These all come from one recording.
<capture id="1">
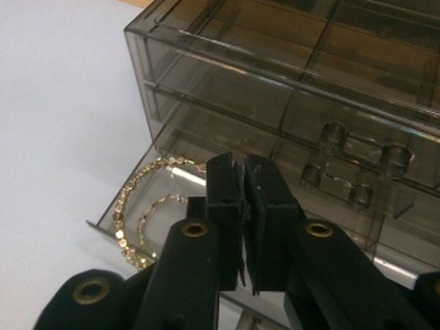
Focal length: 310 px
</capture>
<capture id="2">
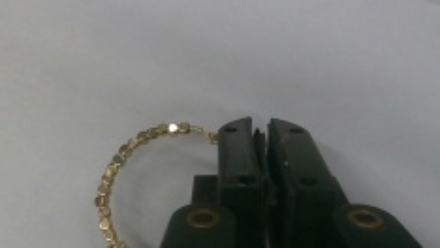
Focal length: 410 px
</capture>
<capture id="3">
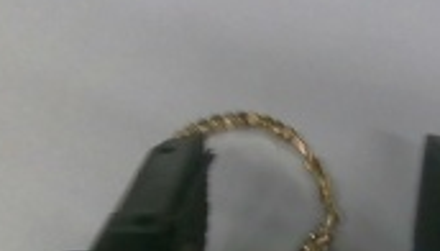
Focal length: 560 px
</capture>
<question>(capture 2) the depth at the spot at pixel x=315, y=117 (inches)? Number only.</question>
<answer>5.0</answer>
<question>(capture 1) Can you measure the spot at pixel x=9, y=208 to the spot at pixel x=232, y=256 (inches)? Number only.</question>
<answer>7.6</answer>
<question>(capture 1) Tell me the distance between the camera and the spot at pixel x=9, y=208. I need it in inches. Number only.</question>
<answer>8.1</answer>
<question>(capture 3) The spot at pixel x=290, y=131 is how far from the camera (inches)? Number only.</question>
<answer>5.0</answer>
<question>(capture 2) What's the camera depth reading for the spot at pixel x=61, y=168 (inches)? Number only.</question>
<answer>4.8</answer>
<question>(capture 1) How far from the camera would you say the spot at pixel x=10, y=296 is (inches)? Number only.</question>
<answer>7.0</answer>
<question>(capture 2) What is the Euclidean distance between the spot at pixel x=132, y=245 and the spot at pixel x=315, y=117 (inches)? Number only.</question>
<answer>2.6</answer>
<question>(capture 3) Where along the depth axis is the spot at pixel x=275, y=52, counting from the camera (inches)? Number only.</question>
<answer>5.5</answer>
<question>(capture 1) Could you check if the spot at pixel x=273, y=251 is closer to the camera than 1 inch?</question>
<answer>no</answer>
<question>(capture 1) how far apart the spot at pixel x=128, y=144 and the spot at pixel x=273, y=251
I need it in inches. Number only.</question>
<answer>7.1</answer>
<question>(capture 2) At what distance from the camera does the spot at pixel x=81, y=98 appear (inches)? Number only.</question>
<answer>5.2</answer>
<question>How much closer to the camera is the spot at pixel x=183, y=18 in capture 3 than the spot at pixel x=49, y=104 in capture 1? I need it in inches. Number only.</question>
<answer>4.2</answer>
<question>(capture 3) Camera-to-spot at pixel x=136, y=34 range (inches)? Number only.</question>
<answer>5.8</answer>
